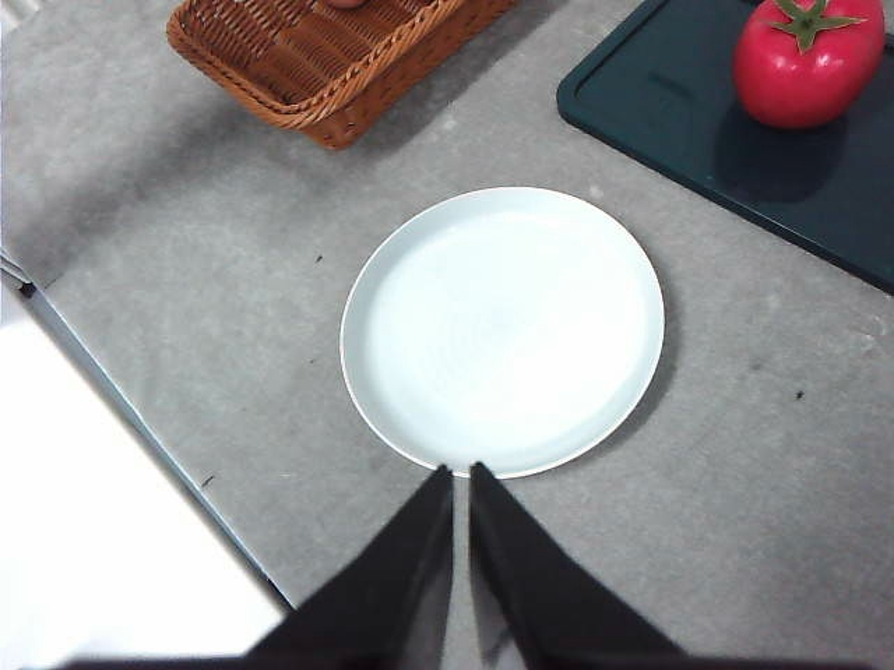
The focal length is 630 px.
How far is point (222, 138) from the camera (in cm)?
50.0
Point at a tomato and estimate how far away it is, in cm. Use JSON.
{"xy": [806, 63], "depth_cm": 33.9}
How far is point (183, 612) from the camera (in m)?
0.340
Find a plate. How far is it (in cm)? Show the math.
Location: (419, 251)
Edge pixels: (344, 310), (661, 351)
Size in pixels = √((661 - 344)² + (351 - 310)²) = 320 px
True size ≈ 18.5 cm
Depth = focal length · true size / size in pixels = 630 · 18.5 / 320 = 36.4 cm
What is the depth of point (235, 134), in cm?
50.0
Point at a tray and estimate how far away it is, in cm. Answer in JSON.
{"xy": [657, 98], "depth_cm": 42.0}
